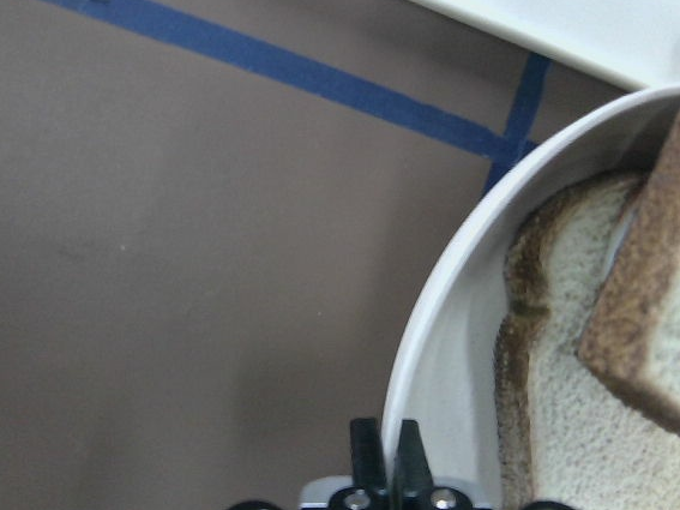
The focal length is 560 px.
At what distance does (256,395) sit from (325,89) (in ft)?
0.367

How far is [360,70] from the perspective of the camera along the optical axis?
0.196 metres

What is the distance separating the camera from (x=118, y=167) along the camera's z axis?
0.592 feet

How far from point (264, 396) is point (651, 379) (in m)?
0.126

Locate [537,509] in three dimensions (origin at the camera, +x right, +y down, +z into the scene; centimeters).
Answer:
(3.8, 4.9, 10.7)

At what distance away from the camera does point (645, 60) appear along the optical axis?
8.78 inches

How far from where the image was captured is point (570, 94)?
0.219m

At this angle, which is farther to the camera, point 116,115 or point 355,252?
point 355,252

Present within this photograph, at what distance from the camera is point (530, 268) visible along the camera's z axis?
15.9 centimetres

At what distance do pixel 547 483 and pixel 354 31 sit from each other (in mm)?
161

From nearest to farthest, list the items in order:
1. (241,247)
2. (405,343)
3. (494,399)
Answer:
(405,343), (494,399), (241,247)

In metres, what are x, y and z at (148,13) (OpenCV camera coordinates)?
(-0.061, -0.077, 0.176)

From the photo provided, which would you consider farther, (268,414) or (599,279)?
(268,414)

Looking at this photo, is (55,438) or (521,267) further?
(55,438)

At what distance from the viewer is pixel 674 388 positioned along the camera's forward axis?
13.4cm

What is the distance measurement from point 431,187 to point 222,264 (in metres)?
0.081

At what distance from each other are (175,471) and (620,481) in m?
0.151

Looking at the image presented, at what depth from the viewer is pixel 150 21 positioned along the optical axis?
6.96 inches

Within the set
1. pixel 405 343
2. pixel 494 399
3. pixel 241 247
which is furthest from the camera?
pixel 241 247

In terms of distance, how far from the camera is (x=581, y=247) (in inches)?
6.25

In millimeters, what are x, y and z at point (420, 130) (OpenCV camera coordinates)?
(29, -46, 204)

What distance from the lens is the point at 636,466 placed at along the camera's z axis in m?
0.181

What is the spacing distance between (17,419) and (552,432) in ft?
0.562
